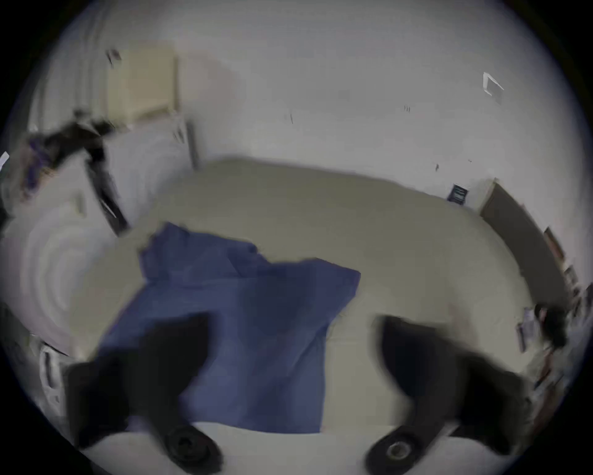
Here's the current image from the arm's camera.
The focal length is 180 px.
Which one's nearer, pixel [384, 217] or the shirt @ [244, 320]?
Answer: the shirt @ [244, 320]
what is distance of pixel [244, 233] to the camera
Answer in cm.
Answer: The depth is 48 cm.
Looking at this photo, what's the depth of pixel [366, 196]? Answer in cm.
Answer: Depth: 73 cm.
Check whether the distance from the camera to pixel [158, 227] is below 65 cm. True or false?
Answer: true
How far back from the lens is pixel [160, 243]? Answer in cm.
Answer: Approximately 40 cm.
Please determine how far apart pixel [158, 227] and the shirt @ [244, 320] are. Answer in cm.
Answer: Somewhere around 43 cm.
